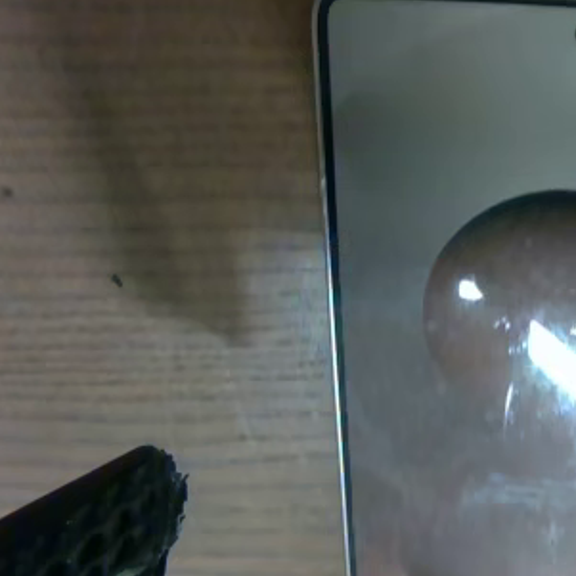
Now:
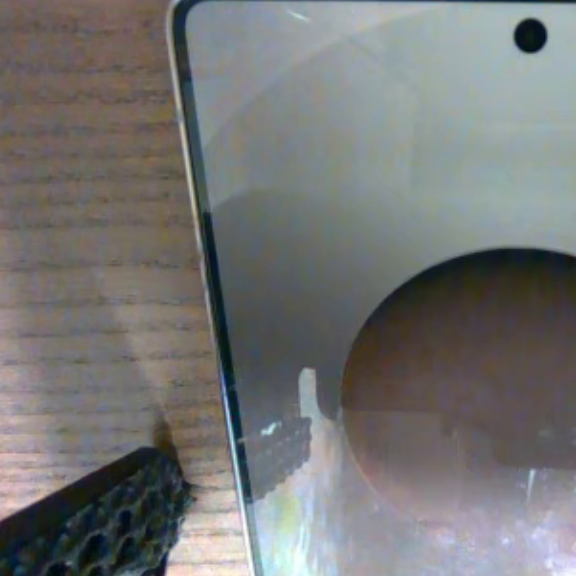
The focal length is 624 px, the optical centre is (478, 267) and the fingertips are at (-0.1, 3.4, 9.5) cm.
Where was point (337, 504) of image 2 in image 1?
[410, 388]
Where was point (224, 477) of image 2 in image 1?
[315, 369]
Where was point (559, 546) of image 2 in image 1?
out of view
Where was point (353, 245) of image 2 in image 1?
[437, 188]
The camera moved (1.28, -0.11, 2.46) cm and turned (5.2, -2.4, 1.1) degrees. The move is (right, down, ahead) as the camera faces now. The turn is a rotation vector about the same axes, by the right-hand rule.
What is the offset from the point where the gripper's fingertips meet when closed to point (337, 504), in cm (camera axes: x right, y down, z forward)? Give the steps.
Same point in image 1: (410, 388)
Lens distortion: small
Without the rotation = (410, 388) rotated by (-5.2, 2.4, -1.1) degrees = (438, 448)
Shift in x = 438 - 337 = 101 px
Pixels from centre = 438 - 478 = -40 px
Depth = (focal length * move right - pixels from centre * move ahead) / shift = (624 * 1.28 - (-40) * 2.46) / 101 = (798.72 - (-98.4)) / 101 = 897.12 / 101 = 8.9 cm
Right of the camera = (x - centre x) * depth / focal length = (337 - 478) * 8.9 / 624 = -2.0 cm
Down from the camera = (y - centre y) * depth / focal length = (504 - 267) * 8.9 / 624 = 3.4 cm
From the fingertips = (right, down, depth) - fingertips = (-2.0, 3.4, 8.9) - (-0.1, 3.4, 9.5) = (-1.9, 0.0, -0.6) cm
Is that point where the fingertips would close? yes
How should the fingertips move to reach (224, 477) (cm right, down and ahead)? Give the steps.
Same point in image 1: (315, 369)
Lens distortion: small
Without the rotation = (315, 369) rotated by (-5.2, 2.4, -1.1) degrees = (342, 430)
Shift in x = 342 - 224 = 118 px
Pixels from centre = 342 - 478 = -136 px
Depth = (focal length * move right - pixels from centre * move ahead) / shift = (624 * 1.28 - (-136) * 2.46) / 118 = (798.72 - (-334.56)) / 118 = 1133.28 / 118 = 9.6 cm
Right of the camera = (x - centre x) * depth / focal length = (224 - 478) * 9.6 / 624 = -3.9 cm
Down from the camera = (y - centre y) * depth / focal length = (477 - 267) * 9.6 / 624 = 3.2 cm
From the fingertips = (right, down, depth) - fingertips = (-3.9, 3.2, 9.6) - (-0.1, 3.4, 9.5) = (-3.8, -0.2, 0.1) cm
Is that point where the fingertips would close? maybe
